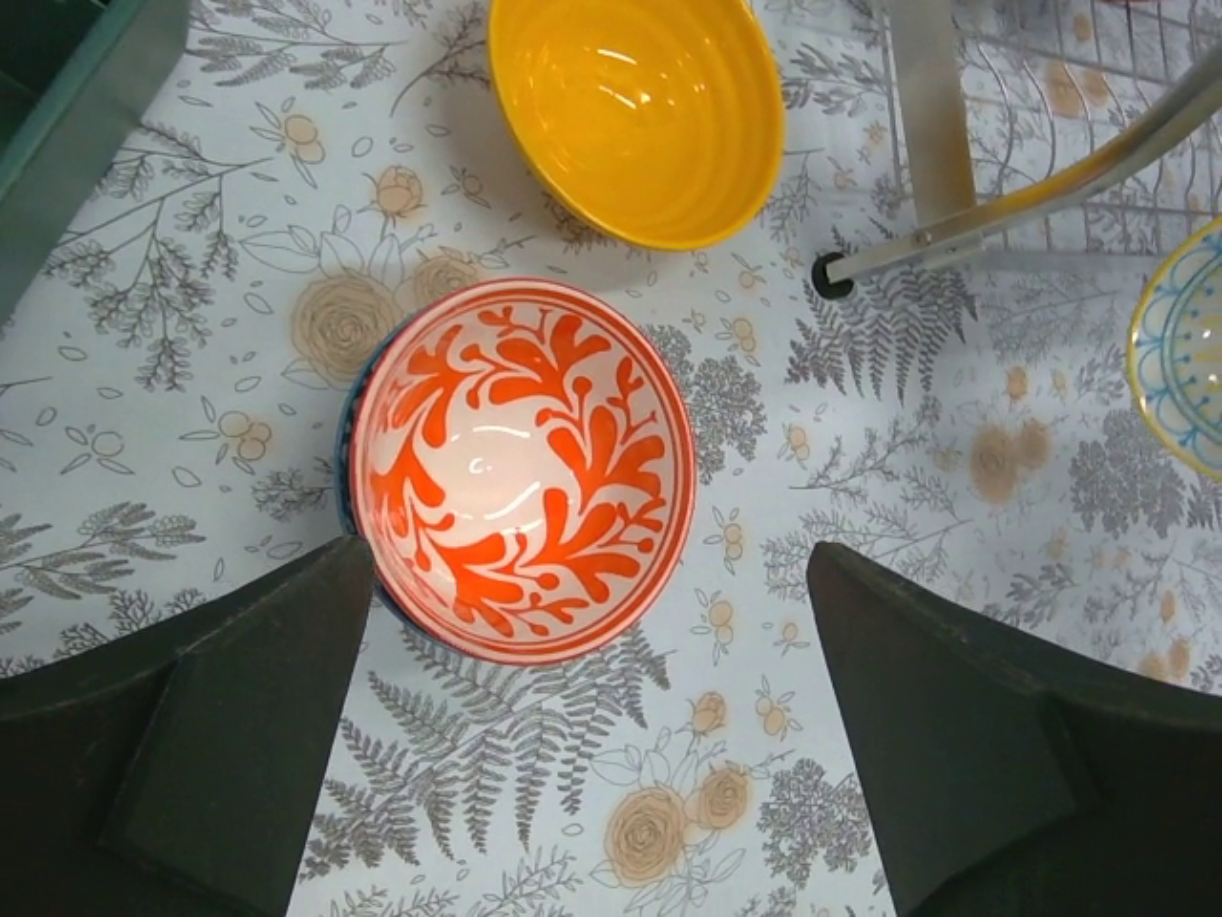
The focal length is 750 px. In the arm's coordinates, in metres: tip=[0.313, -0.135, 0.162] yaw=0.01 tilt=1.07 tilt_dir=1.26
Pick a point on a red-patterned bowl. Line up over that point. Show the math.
Red-patterned bowl: pixel (524, 463)
Where the gripper would land: (429, 550)
Gap right in the picture ~ 0.035 m
Gap up in the picture ~ 0.031 m
Picture right, in the arm's axes = (cos(yaw), sin(yaw)) = (cos(0.01), sin(0.01)) = (1.000, 0.010)
Picture up, in the arm's axes = (-sin(yaw), cos(yaw)) = (-0.010, 1.000)
Move = gap right * picture right + gap up * picture up = 0.035 * (1.000, 0.010) + 0.031 * (-0.010, 1.000) = (0.035, 0.031) m
Goal = tip + move = (0.313, -0.135) + (0.035, 0.031) = (0.348, -0.104) m
Distance to move = sqrt(0.035**2 + 0.031**2) = 0.047 m
Lined up already (within 0.02 m)? 0.047 >= 0.02, so no
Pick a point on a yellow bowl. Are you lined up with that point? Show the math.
Yellow bowl: pixel (642, 104)
Where the gripper would land: (429, 550)
Gap right in the picture ~ 0.088 m
Gap up in the picture ~ 0.185 m
Picture right, in the arm's axes = (cos(yaw), sin(yaw)) = (cos(0.01), sin(0.01)) = (1.000, 0.010)
Picture up, in the arm's axes = (-sin(yaw), cos(yaw)) = (-0.010, 1.000)
Move = gap right * picture right + gap up * picture up = 0.088 * (1.000, 0.010) + 0.185 * (-0.010, 1.000) = (0.086, 0.186) m
Goal = tip + move = (0.313, -0.135) + (0.086, 0.186) = (0.399, 0.051) m
Distance to move = sqrt(0.086**2 + 0.186**2) = 0.205 m
Lined up (within 0.02 m)? 0.205 >= 0.02, so no
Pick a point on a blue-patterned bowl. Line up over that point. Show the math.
Blue-patterned bowl: pixel (1177, 319)
Where the gripper would land: (429, 550)
Gap right in the picture ~ 0.280 m
Gap up in the picture ~ 0.093 m
Picture right, in the arm's axes = (cos(yaw), sin(yaw)) = (cos(0.01), sin(0.01)) = (1.000, 0.010)
Picture up, in the arm's axes = (-sin(yaw), cos(yaw)) = (-0.010, 1.000)
Move = gap right * picture right + gap up * picture up = 0.280 * (1.000, 0.010) + 0.093 * (-0.010, 1.000) = (0.279, 0.096) m
Goal = tip + move = (0.313, -0.135) + (0.279, 0.096) = (0.592, -0.039) m
Distance to move = sqrt(0.279**2 + 0.096**2) = 0.295 m
Lined up already (within 0.02 m)? 0.295 >= 0.02, so no
